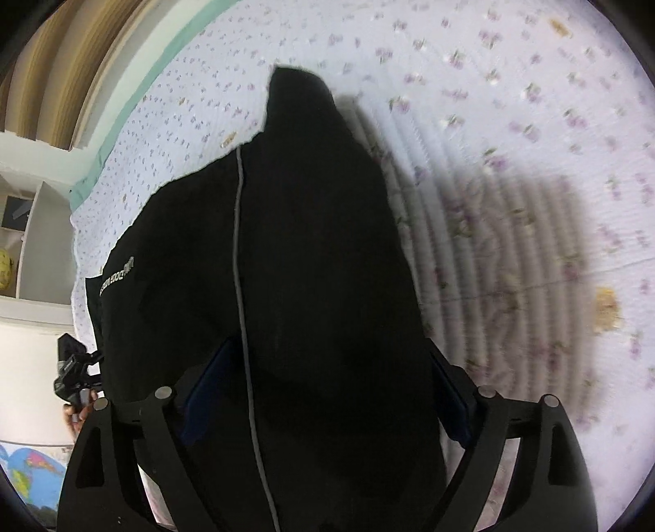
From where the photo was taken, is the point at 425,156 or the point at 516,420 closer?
the point at 516,420

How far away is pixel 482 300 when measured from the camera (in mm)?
106

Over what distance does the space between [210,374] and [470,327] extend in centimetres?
11.9

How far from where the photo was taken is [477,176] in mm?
108

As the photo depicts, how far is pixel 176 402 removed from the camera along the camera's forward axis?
0.065m

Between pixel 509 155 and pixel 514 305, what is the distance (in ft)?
0.258

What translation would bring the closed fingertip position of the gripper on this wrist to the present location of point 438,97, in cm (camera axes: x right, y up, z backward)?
(6.9, 14.5, 1.0)

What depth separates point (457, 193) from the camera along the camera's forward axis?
116 mm

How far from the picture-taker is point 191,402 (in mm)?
68

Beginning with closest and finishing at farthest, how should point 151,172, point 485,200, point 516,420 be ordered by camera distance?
point 516,420, point 485,200, point 151,172

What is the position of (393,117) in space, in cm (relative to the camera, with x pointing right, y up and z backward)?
(4.3, 9.8, -13.6)

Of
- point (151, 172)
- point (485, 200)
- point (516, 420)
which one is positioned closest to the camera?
point (516, 420)

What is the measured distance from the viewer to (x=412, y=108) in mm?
129

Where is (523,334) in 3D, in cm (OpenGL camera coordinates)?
(9.6, -3.0, -9.2)

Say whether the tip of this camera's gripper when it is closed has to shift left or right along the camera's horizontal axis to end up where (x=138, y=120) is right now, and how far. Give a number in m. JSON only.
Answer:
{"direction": "left", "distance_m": 0.481}

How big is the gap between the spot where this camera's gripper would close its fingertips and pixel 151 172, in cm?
42.2

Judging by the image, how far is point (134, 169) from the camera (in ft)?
1.285

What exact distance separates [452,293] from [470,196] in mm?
51

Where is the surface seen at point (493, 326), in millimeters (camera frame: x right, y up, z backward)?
(81, -27, -102)

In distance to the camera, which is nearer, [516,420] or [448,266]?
[516,420]

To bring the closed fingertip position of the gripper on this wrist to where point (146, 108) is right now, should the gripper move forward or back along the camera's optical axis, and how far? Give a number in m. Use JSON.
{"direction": "forward", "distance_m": 0.277}

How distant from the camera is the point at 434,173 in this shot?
0.401ft

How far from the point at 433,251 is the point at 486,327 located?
0.048m

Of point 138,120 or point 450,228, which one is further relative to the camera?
point 138,120

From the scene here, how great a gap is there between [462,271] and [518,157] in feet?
0.235

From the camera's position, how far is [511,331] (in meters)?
0.096

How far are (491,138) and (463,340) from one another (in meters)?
0.110
